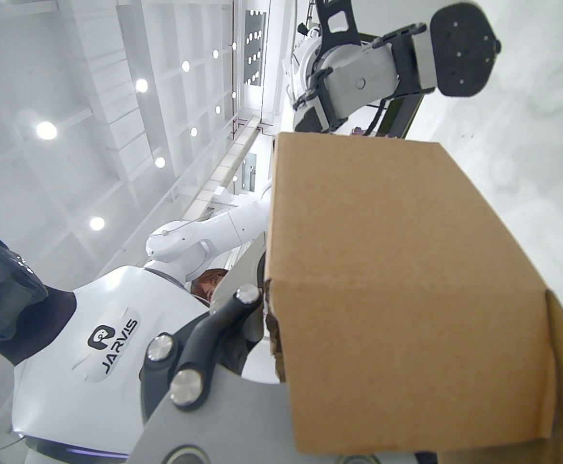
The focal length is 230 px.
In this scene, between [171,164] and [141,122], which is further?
[171,164]

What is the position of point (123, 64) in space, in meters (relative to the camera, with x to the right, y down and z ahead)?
(-2.879, -3.040, 3.896)

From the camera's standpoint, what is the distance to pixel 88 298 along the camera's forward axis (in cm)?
36.1

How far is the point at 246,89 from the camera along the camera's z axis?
6221 mm

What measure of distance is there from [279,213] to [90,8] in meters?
5.488

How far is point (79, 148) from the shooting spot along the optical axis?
12.412 ft

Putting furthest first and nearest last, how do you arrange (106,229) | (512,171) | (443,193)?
(106,229)
(512,171)
(443,193)

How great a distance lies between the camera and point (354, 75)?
180mm

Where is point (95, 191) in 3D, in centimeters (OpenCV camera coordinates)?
(-350.9, -77.8, 420.2)

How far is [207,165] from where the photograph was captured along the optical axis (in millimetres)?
6360

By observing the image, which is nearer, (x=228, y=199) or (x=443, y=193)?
(x=443, y=193)

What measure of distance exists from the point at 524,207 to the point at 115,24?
5.741 metres

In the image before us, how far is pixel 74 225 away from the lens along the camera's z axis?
3.914m

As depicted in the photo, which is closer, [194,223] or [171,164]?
[194,223]

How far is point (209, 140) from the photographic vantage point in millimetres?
6269

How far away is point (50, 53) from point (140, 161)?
2.127 metres

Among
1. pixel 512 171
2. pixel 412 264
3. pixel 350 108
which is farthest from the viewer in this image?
pixel 512 171

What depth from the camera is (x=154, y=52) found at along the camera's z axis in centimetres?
407.1

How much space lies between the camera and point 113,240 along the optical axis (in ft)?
15.130

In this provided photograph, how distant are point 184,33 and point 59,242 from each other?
15.511 ft

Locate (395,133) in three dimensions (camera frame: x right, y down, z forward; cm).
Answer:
(47.1, -41.2, 91.4)

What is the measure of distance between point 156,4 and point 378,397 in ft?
19.799

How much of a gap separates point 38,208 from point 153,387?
5.125 meters
